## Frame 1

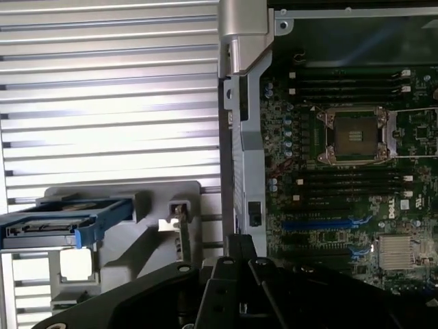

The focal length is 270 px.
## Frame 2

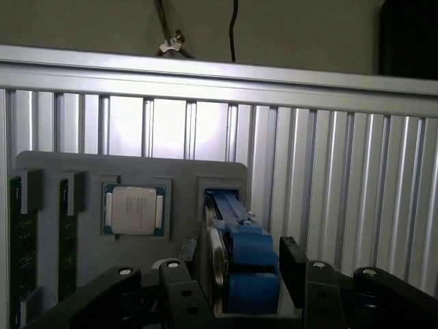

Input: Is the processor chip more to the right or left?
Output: left
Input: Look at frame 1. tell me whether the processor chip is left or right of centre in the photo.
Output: right
